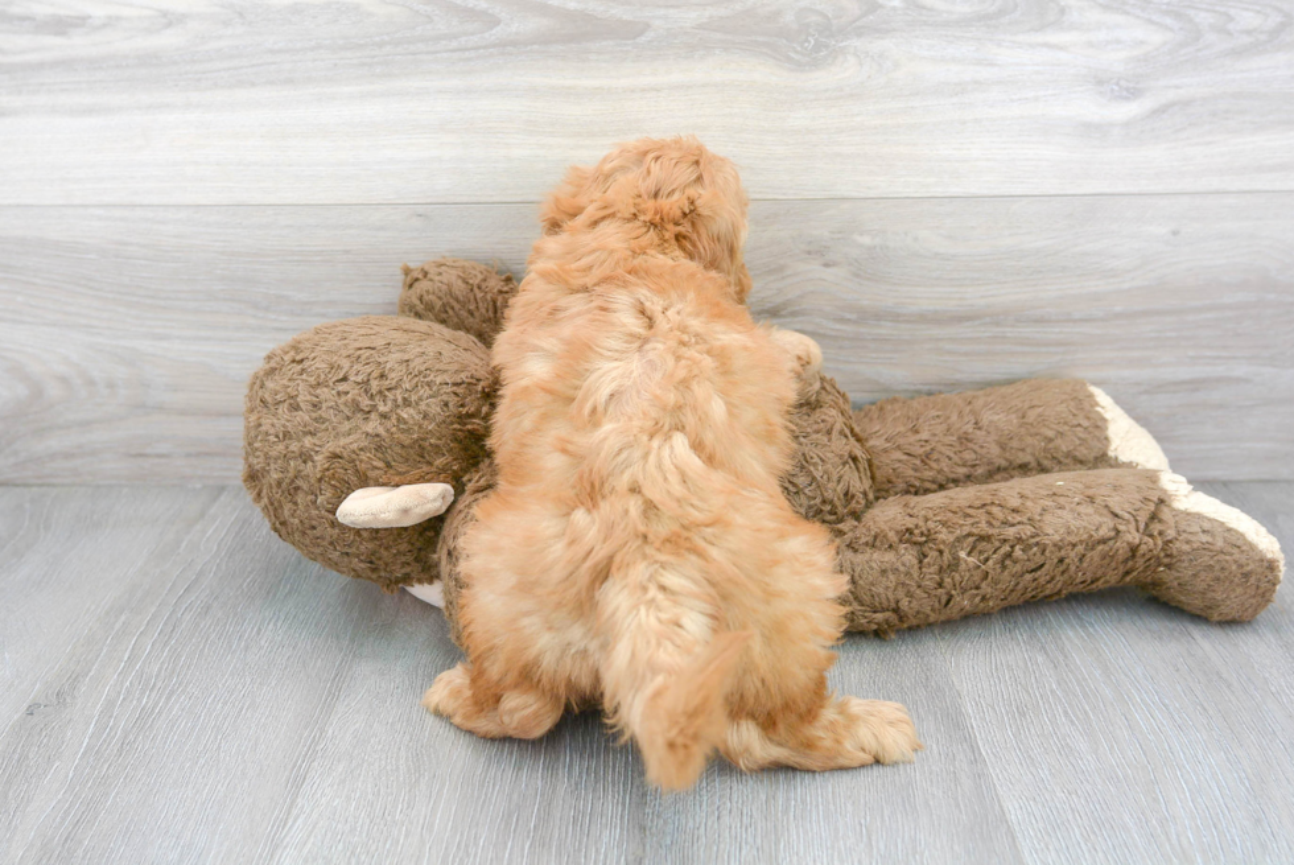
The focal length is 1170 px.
Operator: Which is nearest the camera out of the brown stuffed animal at <853, 473> and the fluffy puppy at <651, 498>? Tell me briefly.
Robot: the fluffy puppy
Operator: How far back from the lens is pixel <288, 625>? Tell me briefly.
Robot: 0.719 m.
Operator: Depth of pixel <853, 325> from the viewer? Answer in a sentence.
Robot: It's roughly 0.793 m from the lens.
